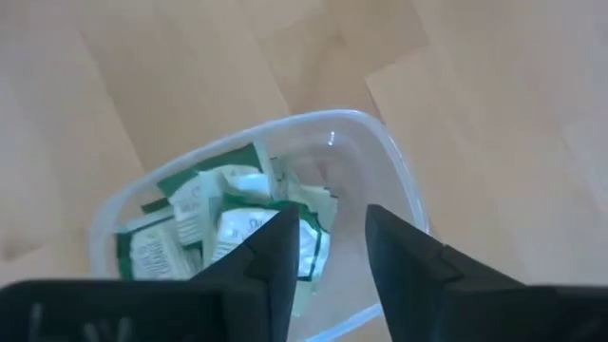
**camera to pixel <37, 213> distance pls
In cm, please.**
18.2 cm.

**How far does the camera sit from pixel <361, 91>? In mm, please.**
186 mm.

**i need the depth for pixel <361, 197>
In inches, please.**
7.3 in.

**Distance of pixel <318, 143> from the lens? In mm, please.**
185 mm.

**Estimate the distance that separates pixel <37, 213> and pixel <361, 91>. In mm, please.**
207 mm.

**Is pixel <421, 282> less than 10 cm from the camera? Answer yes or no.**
Yes.

